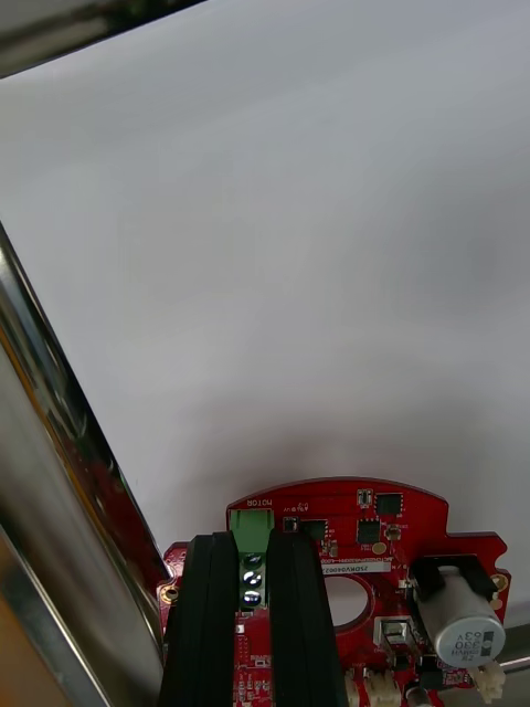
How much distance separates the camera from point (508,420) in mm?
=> ~128 millimeters.
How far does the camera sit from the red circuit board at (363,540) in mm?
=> ~117 millimeters.
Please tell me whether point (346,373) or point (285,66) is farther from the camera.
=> Point (346,373).
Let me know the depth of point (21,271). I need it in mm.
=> ~114 millimeters.
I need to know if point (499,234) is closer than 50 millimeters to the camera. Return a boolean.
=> False
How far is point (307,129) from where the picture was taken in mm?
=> ~107 millimeters.
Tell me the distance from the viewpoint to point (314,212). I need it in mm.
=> ~112 millimeters.
